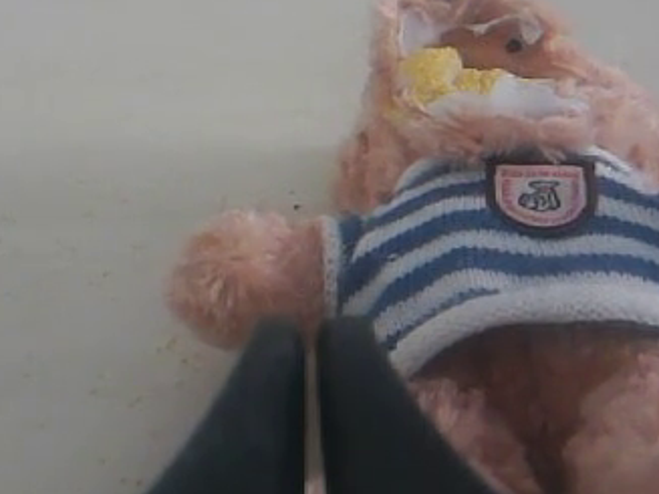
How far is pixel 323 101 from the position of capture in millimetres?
475

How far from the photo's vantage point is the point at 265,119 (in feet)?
1.518

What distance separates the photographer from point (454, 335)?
0.238 metres

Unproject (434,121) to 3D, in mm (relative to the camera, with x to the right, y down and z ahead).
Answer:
(34, -40, 317)

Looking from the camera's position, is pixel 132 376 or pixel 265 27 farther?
pixel 265 27

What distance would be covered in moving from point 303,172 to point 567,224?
0.629 feet

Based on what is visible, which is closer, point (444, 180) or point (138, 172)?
point (444, 180)

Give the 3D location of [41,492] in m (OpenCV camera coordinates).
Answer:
(-0.088, 0.074, 0.314)

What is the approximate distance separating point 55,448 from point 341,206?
0.486ft

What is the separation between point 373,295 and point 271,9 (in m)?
0.323

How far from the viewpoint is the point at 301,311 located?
27.1cm

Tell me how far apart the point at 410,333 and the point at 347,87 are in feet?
0.853

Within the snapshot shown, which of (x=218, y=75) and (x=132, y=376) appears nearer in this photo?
(x=132, y=376)

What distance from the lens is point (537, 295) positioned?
0.237 meters

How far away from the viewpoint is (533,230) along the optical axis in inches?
10.13

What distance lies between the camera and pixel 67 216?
409 mm

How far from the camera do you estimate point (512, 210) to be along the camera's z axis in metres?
0.264

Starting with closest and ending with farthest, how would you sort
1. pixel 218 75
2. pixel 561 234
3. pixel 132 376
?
pixel 561 234
pixel 132 376
pixel 218 75

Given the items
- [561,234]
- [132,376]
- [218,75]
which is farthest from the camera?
[218,75]

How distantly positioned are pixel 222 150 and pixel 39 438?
0.533ft

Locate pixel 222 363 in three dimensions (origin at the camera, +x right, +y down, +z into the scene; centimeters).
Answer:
(-3.7, 4.0, 35.4)

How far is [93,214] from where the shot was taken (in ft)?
1.346

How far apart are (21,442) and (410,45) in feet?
0.624
